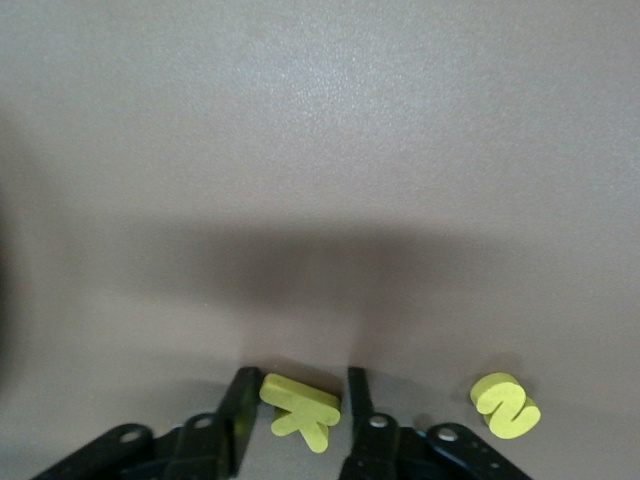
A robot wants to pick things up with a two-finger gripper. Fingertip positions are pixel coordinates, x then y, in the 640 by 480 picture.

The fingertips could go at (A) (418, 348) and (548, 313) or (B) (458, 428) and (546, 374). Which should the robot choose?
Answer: B

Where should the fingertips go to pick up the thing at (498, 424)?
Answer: [[457, 428], [546, 372]]

